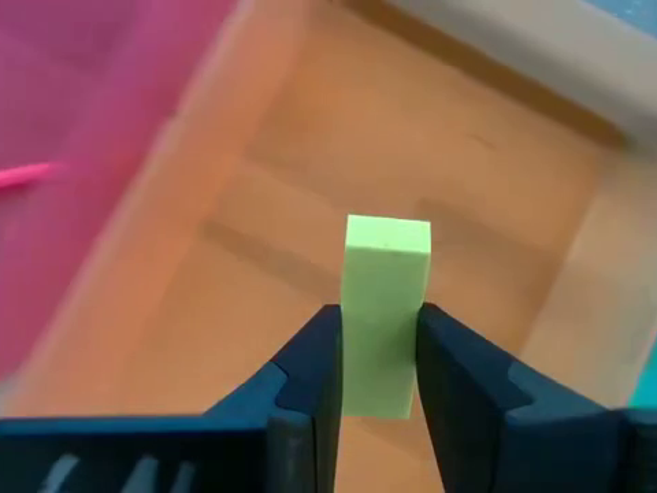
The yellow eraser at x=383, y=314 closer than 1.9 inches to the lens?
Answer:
no
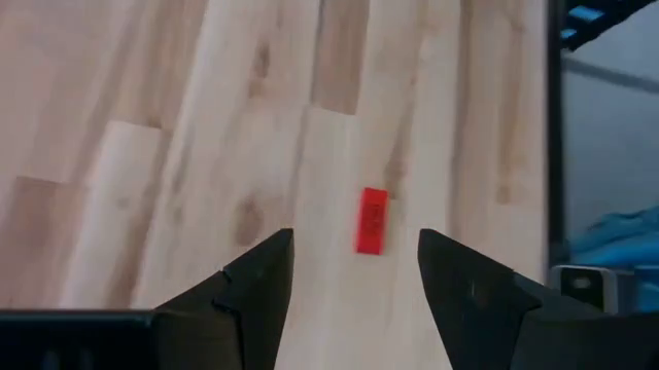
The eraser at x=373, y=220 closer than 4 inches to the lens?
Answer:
no
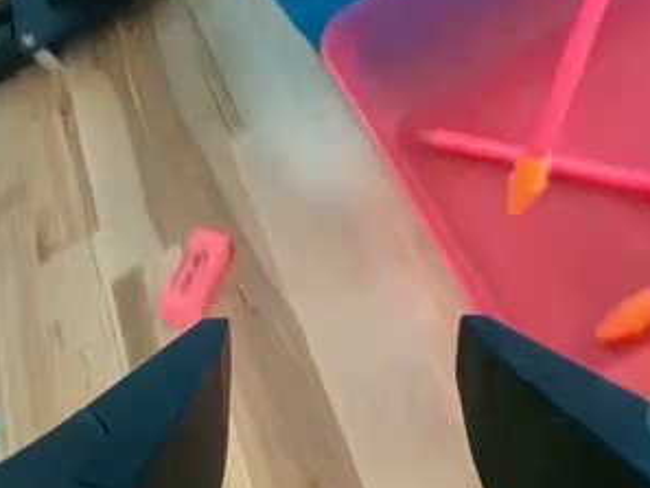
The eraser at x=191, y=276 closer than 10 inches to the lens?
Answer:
no
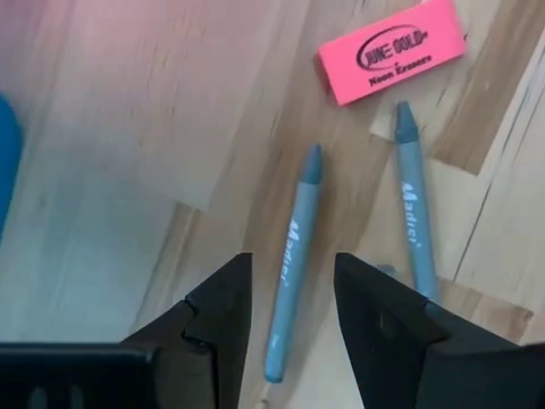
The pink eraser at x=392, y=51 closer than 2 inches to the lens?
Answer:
no
